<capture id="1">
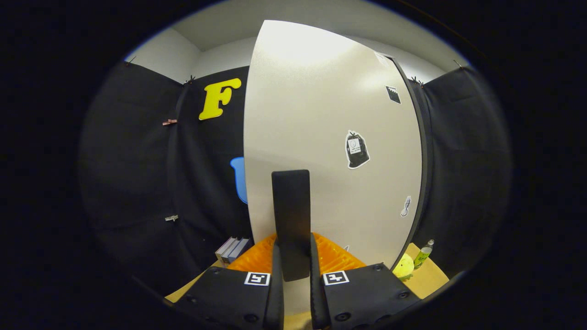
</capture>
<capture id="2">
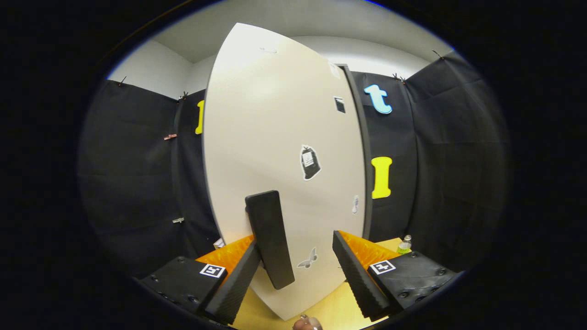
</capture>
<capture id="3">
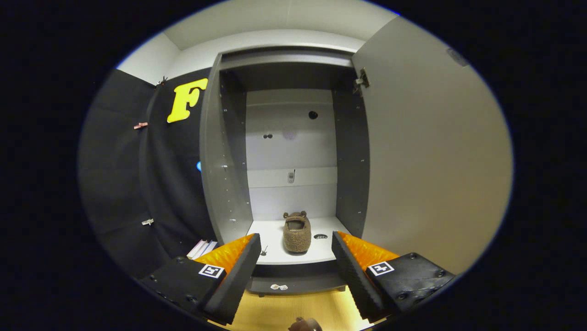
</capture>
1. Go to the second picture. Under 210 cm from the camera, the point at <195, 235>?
Yes
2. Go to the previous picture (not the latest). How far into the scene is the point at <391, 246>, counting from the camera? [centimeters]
63.8
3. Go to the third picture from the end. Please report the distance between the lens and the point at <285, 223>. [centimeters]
10.9
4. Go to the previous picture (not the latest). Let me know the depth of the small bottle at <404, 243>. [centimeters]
46.6
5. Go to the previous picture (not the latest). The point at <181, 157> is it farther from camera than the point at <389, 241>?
Yes
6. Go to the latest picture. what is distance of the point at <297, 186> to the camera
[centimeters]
56.5
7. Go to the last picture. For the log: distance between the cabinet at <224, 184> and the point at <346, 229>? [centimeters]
40.5
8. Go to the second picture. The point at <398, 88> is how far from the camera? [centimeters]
79.2
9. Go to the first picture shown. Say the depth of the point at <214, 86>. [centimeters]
71.7
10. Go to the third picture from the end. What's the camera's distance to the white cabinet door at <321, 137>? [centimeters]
13.4
